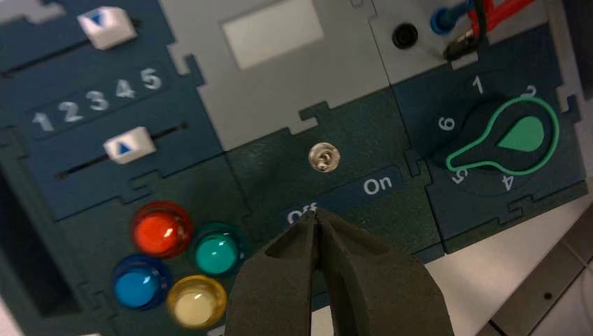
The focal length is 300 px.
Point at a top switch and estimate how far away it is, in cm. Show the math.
Pixel: (323, 155)
Edges: (308, 157), (340, 157)
Span in the image = 340 − 308 = 32 px
Physical span ≈ 1.8 cm
Depth = focal length × physical span / span in the image = 300 × 1.8 / 32 = 16.9 cm
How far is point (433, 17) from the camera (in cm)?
16.4
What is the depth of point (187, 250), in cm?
17.0
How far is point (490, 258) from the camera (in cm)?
28.6
